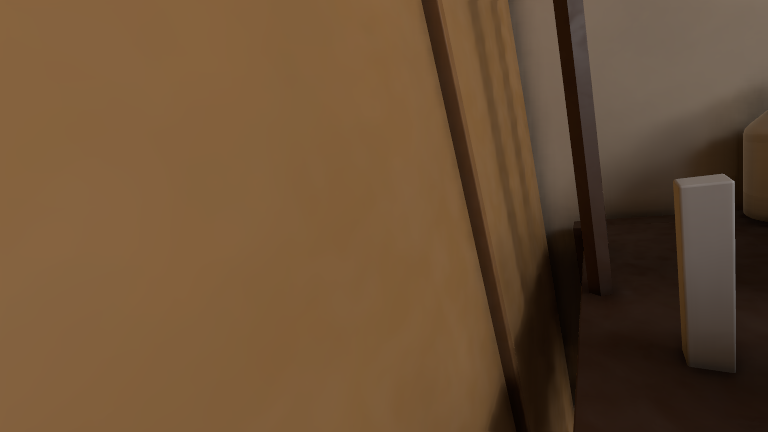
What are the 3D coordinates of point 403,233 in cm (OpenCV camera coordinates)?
(1.4, 1.3, 22.0)

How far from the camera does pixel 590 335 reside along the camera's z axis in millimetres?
342

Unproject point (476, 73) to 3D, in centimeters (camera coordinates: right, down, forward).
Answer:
(11.8, -18.1, 39.1)

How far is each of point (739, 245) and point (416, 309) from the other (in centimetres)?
50.2

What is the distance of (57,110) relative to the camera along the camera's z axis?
0.277 ft

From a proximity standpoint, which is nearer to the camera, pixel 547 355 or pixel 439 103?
pixel 439 103

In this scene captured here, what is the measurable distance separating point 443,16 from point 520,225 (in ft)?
1.152

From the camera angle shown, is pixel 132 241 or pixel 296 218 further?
pixel 296 218

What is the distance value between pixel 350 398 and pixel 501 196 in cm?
35.0

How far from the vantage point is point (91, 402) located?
3.33 inches

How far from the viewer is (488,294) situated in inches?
13.62

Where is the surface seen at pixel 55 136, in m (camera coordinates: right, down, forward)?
(-0.089, -0.022, 0.084)

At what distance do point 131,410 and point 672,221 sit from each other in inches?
28.49

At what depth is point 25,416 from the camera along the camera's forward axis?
0.075 meters

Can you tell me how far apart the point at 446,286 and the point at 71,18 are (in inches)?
10.21

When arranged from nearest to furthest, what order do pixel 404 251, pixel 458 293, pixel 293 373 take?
pixel 293 373 → pixel 404 251 → pixel 458 293

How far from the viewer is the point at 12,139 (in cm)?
7.7

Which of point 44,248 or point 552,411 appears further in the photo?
point 552,411

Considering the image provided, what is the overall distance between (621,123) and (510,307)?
42.0 centimetres

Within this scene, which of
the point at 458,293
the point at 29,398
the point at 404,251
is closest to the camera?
the point at 29,398

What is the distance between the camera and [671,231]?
1.644 ft

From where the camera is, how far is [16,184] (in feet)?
0.253

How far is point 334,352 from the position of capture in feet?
0.517
